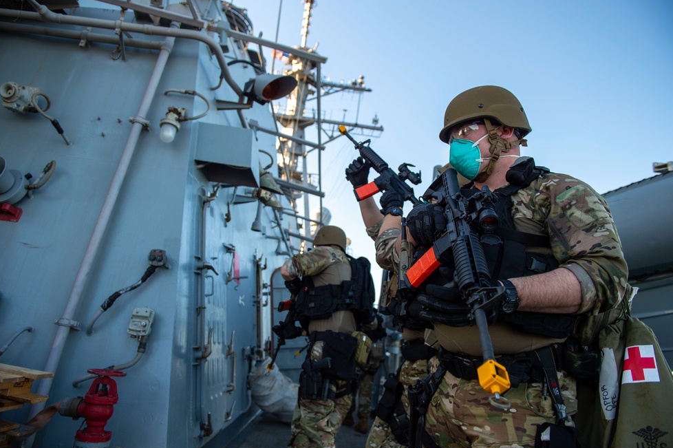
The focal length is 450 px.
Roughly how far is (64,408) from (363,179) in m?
2.02

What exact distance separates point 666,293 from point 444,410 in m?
2.30

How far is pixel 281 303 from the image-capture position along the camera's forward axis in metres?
4.40

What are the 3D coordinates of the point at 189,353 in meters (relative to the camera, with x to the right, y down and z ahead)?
(-0.88, 0.77, 2.67)

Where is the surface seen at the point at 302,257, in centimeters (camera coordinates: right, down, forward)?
(-28, 28, 368)

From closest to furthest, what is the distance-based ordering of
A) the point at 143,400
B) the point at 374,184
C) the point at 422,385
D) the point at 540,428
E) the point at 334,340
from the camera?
the point at 540,428
the point at 422,385
the point at 143,400
the point at 374,184
the point at 334,340

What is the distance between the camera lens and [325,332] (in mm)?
3628

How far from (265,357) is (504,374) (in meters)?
3.85

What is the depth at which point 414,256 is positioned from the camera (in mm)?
1822

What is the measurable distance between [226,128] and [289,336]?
2018 millimetres

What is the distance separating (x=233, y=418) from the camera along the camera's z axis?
359 cm

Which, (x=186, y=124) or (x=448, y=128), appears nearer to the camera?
(x=448, y=128)

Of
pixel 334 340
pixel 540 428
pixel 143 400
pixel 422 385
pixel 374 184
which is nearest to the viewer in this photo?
pixel 540 428

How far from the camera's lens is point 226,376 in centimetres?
344

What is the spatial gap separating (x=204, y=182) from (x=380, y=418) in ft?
6.62

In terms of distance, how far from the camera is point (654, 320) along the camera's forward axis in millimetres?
2989

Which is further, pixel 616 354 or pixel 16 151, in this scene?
pixel 16 151

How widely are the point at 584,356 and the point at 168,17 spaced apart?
304 cm

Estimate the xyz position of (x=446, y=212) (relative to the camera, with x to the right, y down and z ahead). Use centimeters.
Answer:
(40, -4, 161)

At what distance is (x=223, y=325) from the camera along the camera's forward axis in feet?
11.3

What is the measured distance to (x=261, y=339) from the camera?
4469 millimetres

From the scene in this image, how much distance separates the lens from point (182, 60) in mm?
3204

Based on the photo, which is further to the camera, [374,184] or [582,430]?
[374,184]
